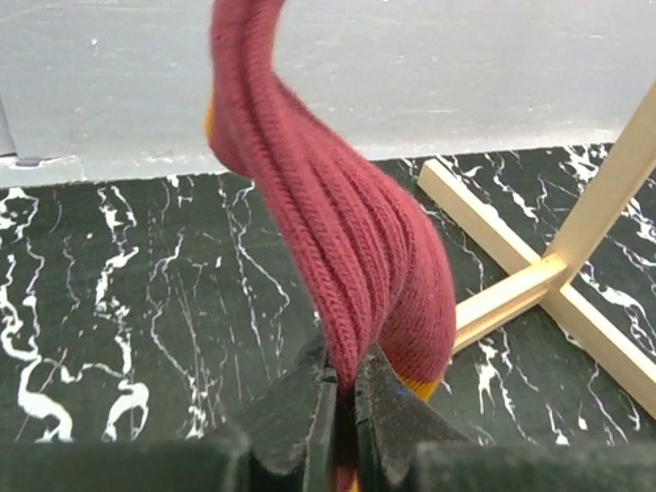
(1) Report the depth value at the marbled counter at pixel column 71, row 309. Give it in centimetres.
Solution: The camera is 34.4 centimetres from the marbled counter at pixel column 71, row 309.
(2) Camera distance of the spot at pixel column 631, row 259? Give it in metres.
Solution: It's 0.447 metres away.
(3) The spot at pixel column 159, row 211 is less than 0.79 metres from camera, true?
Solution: Yes.
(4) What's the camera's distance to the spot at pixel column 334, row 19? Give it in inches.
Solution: Depth: 15.9 inches.
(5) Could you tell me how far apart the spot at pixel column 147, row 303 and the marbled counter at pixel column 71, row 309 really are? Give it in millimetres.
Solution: 43 millimetres or so.
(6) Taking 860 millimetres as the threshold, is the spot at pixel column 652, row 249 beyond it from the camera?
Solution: No.
